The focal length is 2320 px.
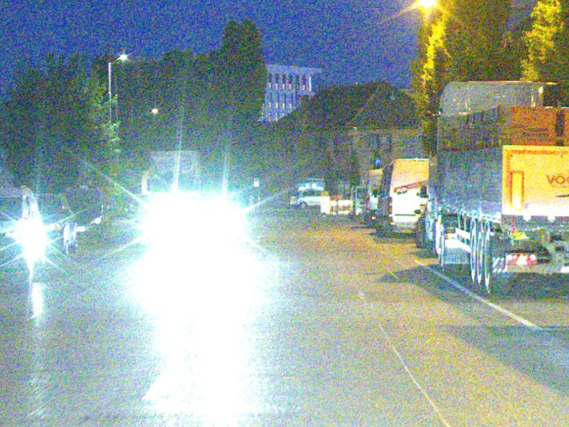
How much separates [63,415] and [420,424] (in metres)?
2.56

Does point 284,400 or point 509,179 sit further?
point 509,179

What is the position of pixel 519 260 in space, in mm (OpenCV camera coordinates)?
(3531, 708, 34851)

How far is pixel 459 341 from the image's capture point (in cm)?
2394

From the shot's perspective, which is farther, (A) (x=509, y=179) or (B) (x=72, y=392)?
(A) (x=509, y=179)

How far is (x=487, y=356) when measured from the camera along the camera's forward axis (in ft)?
71.2

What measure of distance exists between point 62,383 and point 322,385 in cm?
213

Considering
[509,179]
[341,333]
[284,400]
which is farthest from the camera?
[509,179]

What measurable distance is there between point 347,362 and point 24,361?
3.03m

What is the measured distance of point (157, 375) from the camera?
19413 mm

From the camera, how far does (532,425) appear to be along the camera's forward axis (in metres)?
15.1

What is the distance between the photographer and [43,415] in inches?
628

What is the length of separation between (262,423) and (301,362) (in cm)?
588

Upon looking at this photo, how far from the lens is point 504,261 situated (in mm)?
36330

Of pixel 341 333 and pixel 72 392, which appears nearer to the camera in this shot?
pixel 72 392

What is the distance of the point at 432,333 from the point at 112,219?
50908 mm

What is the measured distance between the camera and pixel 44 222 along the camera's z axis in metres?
50.3

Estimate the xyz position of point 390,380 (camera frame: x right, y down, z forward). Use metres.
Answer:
(0.86, 1.34, 18.70)

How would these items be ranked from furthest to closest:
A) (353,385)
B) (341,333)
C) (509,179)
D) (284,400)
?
(509,179)
(341,333)
(353,385)
(284,400)

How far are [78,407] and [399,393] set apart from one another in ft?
8.28

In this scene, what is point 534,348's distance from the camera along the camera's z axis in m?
22.7

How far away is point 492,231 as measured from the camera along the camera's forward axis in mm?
38239

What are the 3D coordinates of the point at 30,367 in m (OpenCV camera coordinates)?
(-2.23, 1.35, 20.51)
